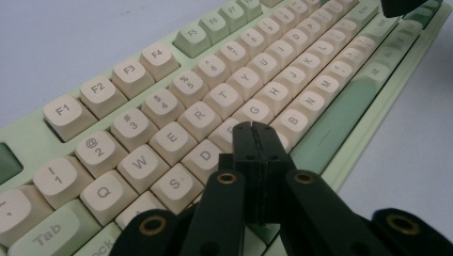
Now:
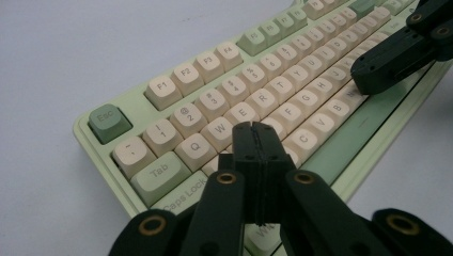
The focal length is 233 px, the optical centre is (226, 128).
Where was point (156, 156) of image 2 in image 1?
[53, 208]
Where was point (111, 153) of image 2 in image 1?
out of view
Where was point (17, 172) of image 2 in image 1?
out of view
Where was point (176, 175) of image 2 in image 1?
[73, 238]
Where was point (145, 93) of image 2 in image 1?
[45, 119]
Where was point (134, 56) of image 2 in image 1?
[56, 62]
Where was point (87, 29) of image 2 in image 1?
out of view
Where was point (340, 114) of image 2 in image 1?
[296, 129]
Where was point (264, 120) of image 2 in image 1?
[200, 144]
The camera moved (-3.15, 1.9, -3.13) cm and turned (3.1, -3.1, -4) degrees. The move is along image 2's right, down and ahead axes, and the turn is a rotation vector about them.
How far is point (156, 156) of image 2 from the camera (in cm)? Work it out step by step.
In image 1: (53, 208)
Lens distortion: small
Without the rotation = (53, 208) rotated by (-3.1, 3.1, 4) degrees = (63, 207)
Disparity in x = 63 - 156 = -93 px
Pixels from centre = 63 - 226 = -163 px
Depth = (focal length * move right - pixels from centre * move ahead) / disparity = (233 * (-3.15) - (-163) * (-3.13)) / (-93) = (-733.95 - 510.19) / (-93) = -1244.14 / (-93) = 13.4 cm
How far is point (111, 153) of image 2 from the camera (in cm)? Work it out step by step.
In image 1: out of view, so can't triangulate
Depth by eye ≈ 13.0 cm
